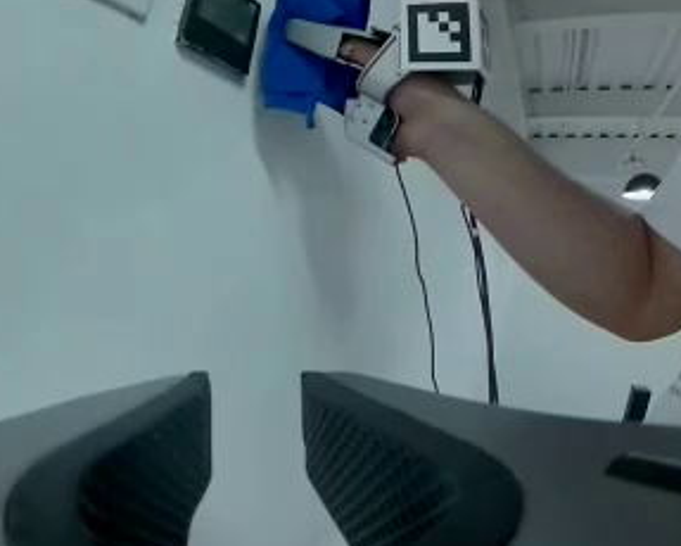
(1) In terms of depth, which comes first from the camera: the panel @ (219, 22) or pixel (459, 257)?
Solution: the panel @ (219, 22)
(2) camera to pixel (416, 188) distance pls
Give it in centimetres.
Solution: 74 centimetres
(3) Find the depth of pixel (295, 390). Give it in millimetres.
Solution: 474 millimetres
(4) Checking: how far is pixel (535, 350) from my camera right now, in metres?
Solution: 1.72 metres
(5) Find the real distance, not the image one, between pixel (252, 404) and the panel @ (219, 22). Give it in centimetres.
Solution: 41 centimetres
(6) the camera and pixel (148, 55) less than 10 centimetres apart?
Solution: no
